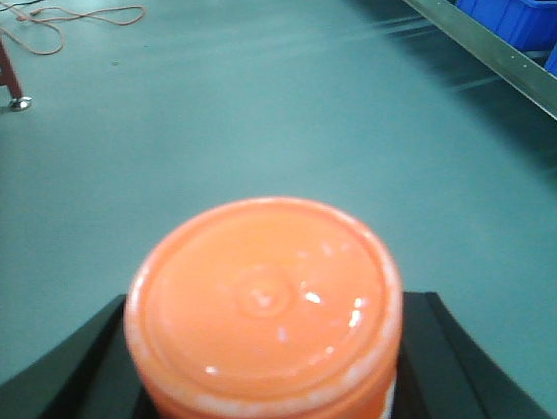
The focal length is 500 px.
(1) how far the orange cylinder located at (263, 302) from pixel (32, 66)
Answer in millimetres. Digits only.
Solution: 2314
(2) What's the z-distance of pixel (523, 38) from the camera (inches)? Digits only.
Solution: 63.2
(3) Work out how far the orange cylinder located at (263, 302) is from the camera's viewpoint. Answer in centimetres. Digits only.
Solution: 10.1
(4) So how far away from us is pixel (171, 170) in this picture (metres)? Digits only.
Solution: 1.681
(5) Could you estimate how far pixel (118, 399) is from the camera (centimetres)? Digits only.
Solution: 9.7
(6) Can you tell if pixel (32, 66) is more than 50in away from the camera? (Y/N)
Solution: Y
